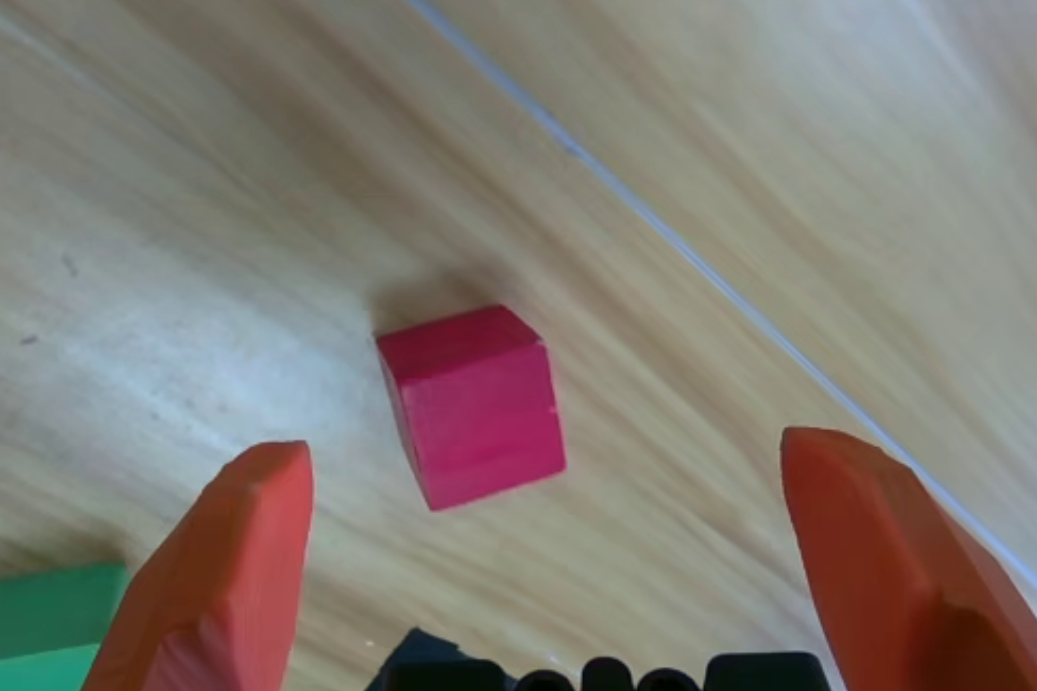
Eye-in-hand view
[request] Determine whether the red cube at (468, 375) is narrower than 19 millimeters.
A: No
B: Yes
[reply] A
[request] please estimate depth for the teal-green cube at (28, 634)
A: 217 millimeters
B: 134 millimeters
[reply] A
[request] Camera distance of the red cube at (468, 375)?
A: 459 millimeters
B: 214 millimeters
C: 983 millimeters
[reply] B
